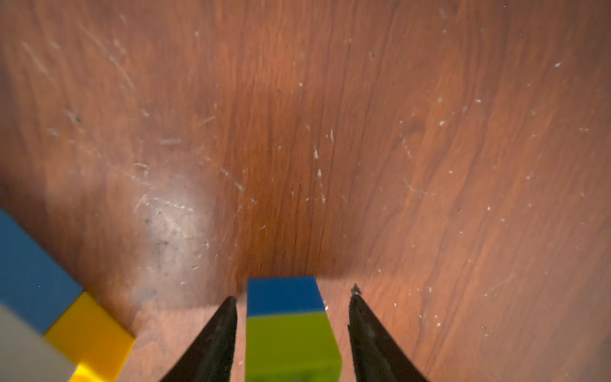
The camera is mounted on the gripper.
the yellow brick @ x=86, y=335 left or right of hand	Left
left/right shift for the lime green brick @ x=291, y=345	Left: 3 mm
